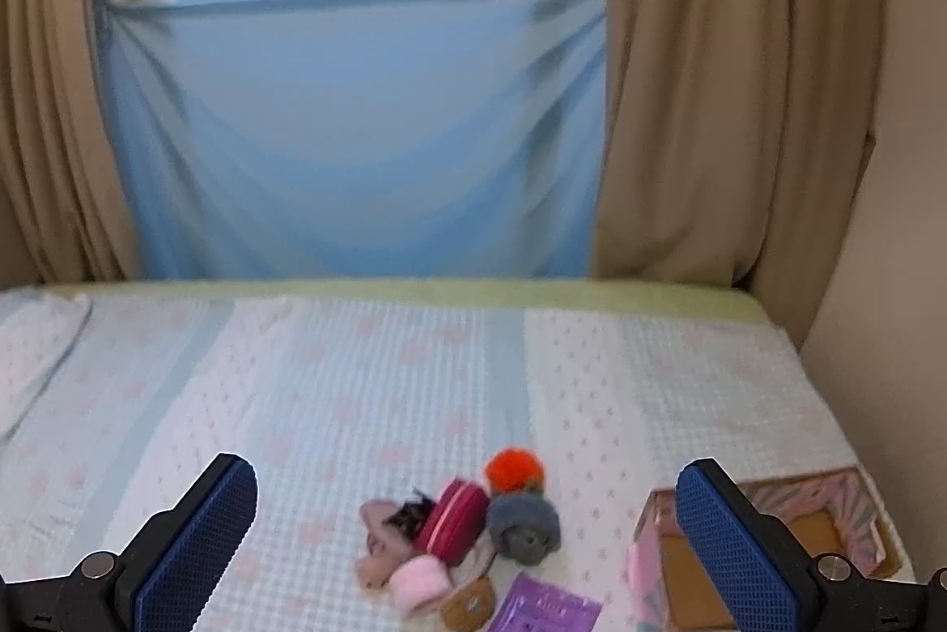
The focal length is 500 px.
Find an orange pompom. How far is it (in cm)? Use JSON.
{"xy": [515, 469], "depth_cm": 59.5}
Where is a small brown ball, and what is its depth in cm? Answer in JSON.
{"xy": [469, 607], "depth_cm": 46.6}
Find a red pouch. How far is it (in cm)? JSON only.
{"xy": [452, 520], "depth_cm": 52.1}
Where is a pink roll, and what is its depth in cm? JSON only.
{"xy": [420, 585], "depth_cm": 47.6}
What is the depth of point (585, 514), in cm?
59.8
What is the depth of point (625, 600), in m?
0.498
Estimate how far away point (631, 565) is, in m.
0.521
